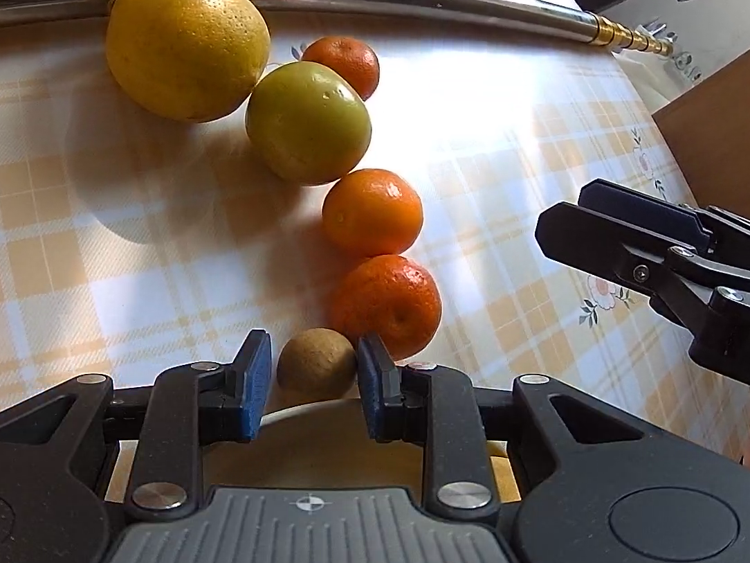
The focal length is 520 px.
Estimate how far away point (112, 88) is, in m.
0.191
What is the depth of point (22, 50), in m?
0.178
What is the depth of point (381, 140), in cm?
24.3
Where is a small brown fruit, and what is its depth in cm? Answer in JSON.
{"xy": [316, 360], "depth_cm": 14.4}
